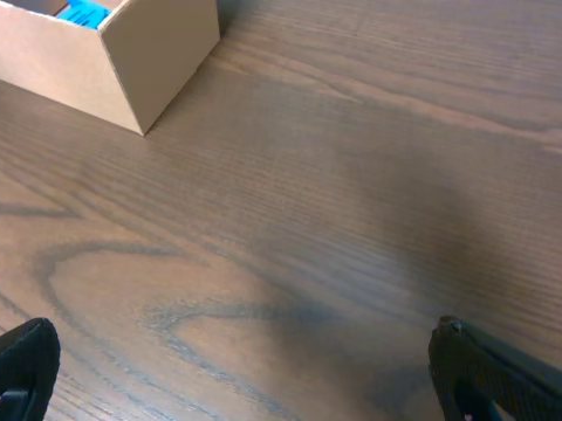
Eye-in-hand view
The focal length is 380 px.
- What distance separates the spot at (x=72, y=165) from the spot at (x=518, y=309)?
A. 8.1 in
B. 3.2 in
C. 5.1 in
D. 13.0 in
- D.
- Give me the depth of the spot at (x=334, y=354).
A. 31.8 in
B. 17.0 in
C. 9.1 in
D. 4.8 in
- C.
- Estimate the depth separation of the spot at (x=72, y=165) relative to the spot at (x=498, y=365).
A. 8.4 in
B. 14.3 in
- A.
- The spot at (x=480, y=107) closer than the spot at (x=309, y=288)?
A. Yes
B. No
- B.
